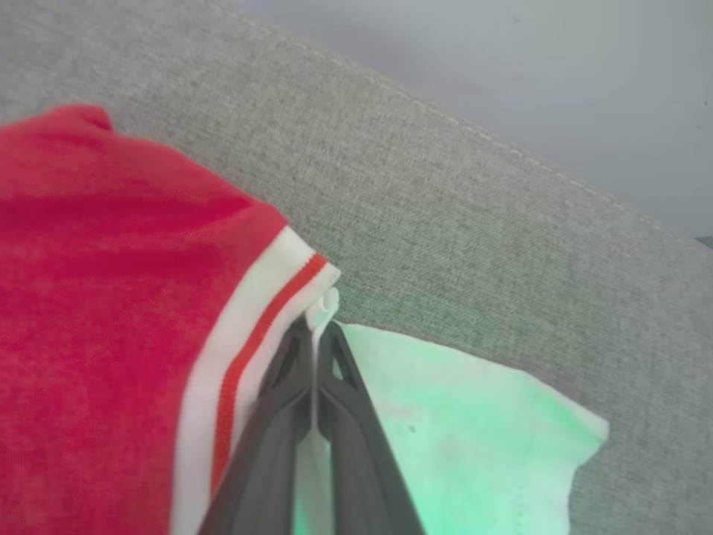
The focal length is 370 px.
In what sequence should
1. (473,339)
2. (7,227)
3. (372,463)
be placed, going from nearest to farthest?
(372,463)
(7,227)
(473,339)

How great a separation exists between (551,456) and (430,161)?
107 millimetres

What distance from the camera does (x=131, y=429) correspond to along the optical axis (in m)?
0.09

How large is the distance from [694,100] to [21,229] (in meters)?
0.34

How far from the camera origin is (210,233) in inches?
4.11

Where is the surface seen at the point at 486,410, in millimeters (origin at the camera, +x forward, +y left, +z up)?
(116, -40, -44)

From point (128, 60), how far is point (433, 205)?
11.6 centimetres

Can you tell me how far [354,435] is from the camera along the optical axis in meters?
0.07

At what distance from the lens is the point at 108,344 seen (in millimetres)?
93

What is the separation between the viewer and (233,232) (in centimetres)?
10.6

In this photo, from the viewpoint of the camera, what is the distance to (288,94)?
13.3 cm

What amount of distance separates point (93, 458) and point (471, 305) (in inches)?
4.81

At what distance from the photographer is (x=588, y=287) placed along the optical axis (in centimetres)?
14.6

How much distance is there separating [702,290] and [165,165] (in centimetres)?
21.0

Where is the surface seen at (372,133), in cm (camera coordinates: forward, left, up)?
(13.8, -0.5, 4.8)

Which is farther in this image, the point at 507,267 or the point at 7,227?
the point at 507,267

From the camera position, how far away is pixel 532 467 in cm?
11.6

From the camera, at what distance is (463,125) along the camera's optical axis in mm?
152

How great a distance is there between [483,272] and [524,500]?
0.240 ft

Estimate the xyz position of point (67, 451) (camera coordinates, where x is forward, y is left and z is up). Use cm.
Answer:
(8.3, 7.5, -4.8)

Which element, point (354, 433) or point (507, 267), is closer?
point (354, 433)

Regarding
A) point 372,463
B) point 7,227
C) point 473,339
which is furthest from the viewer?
point 473,339

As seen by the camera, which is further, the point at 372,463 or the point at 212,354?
the point at 212,354
